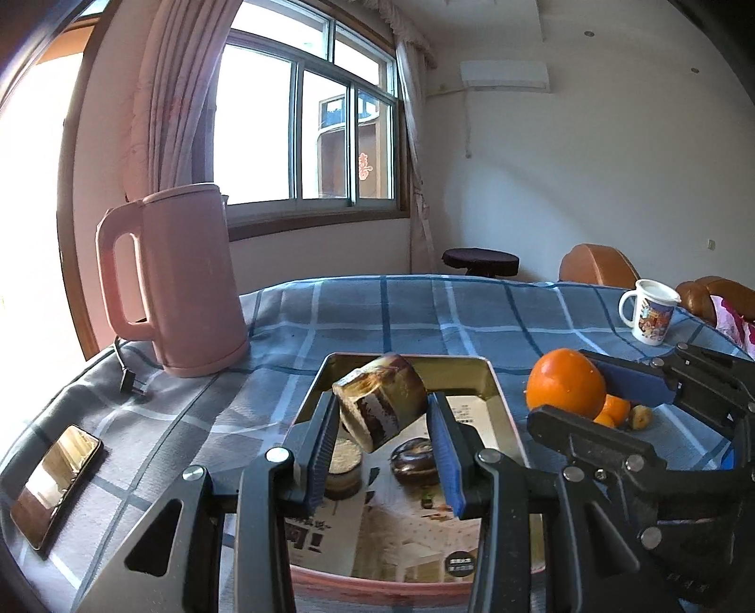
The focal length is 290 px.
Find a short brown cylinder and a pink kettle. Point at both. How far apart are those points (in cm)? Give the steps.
Short brown cylinder: pixel (382, 405), depth ≈ 10.5 cm
Pink kettle: pixel (184, 282), depth ≈ 27.6 cm
Offset across the image ≈ 23.8 cm
Depth offset = 27.6 − 10.5 = 17.1 cm
Total distance = √(offset across the image² + depth offset²) = √(23.8² + 17.1²) = 29.3 cm
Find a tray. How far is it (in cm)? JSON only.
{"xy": [502, 405], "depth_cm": 19.6}
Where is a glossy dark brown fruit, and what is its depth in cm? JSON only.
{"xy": [415, 461], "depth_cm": 17.0}
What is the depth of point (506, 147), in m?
2.013
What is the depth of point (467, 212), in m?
2.434
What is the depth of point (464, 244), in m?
2.564
